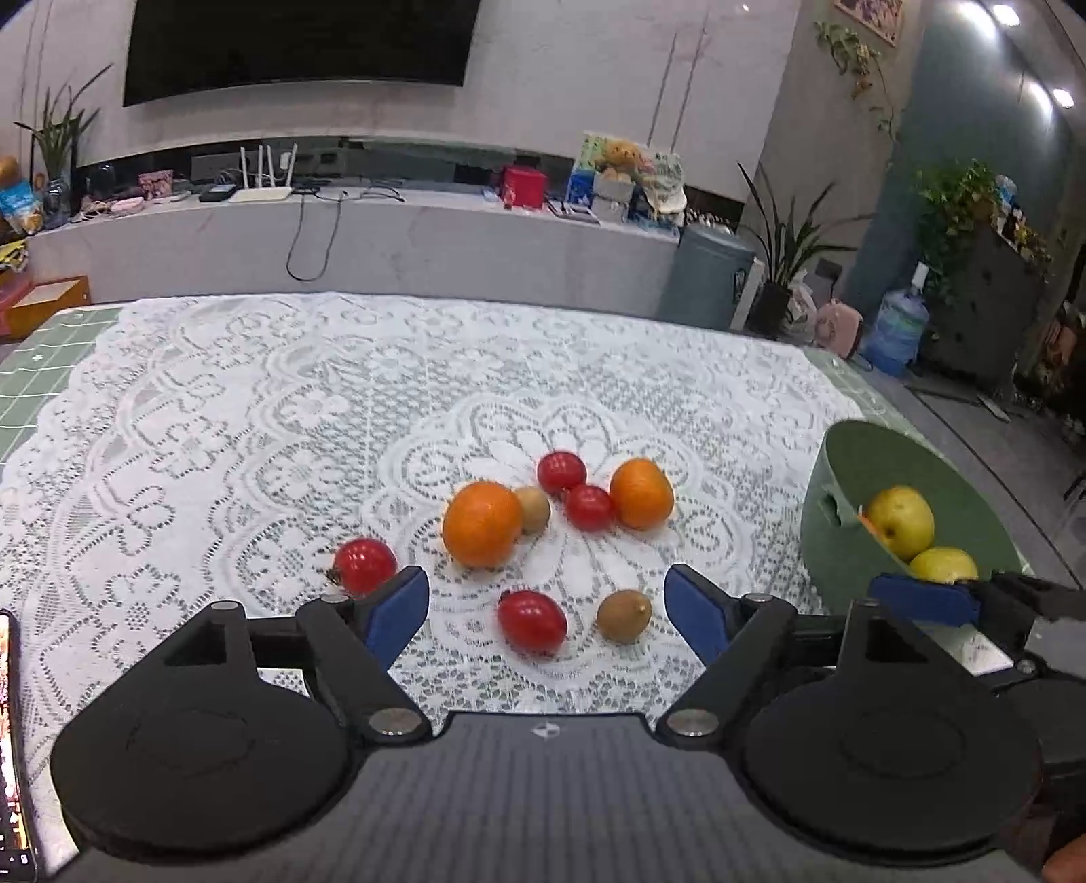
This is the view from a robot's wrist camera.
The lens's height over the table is 21.9 cm.
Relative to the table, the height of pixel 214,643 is 13.3 cm.
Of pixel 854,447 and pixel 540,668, pixel 540,668 is lower.
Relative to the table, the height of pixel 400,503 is 0.0 cm.
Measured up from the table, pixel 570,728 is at 15.5 cm.
